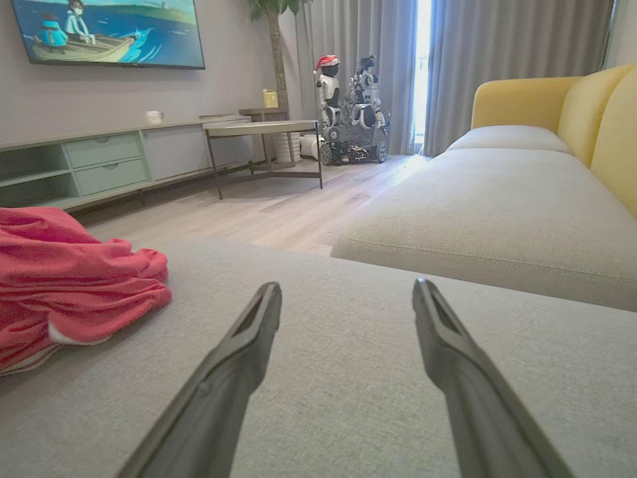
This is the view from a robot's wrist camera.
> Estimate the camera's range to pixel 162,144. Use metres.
roughly 2.30 m
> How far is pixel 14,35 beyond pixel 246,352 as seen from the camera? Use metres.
roughly 1.71 m
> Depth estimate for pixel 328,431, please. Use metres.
roughly 0.19 m
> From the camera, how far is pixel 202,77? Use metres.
roughly 2.86 m
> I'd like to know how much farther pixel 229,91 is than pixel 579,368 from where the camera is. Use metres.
roughly 2.93 m
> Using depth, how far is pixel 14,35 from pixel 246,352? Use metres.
roughly 2.56 m
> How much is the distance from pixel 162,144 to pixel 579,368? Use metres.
roughly 2.52 m
